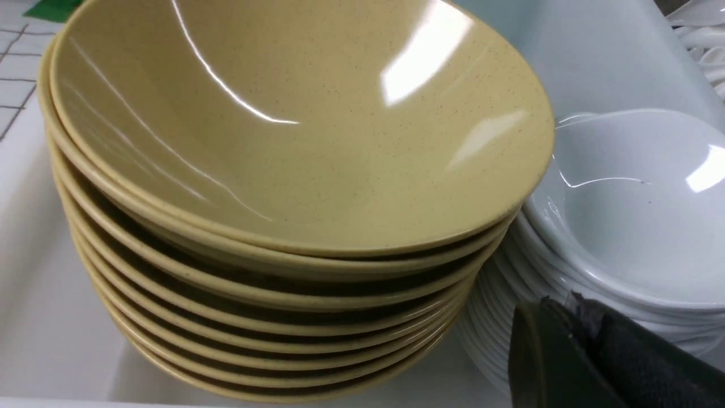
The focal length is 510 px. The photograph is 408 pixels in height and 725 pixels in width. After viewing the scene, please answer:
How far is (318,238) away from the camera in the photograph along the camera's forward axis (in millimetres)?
261

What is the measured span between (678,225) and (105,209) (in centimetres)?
27.0

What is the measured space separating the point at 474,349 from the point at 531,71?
15.9 cm

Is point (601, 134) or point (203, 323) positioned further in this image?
point (601, 134)

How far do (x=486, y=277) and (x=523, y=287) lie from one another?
1.12 inches

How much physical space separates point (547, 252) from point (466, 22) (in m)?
0.144

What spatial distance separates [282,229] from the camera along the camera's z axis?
0.266m

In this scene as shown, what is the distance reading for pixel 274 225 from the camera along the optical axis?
0.876ft

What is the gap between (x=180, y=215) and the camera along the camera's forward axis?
0.167m

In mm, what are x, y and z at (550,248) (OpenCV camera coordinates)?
(84, 17, 232)

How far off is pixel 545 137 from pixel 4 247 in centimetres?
24.2

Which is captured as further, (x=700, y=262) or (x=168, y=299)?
(x=700, y=262)

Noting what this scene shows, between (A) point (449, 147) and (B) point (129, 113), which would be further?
(A) point (449, 147)

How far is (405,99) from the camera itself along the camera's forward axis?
31.0 centimetres

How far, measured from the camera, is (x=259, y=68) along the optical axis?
1.018 feet

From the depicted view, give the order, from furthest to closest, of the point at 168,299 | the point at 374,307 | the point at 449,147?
the point at 449,147, the point at 168,299, the point at 374,307

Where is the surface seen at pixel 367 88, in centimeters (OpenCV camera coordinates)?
(0.2, -7.6, 31.8)

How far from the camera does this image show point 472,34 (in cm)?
29.1

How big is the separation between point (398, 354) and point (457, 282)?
0.042 meters

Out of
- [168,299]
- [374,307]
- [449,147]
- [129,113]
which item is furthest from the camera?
[449,147]

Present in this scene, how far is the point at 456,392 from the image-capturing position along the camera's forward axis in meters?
0.321

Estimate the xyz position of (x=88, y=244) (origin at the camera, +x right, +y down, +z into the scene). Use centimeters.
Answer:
(-11.1, 1.4, 20.7)

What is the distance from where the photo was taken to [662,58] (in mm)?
365
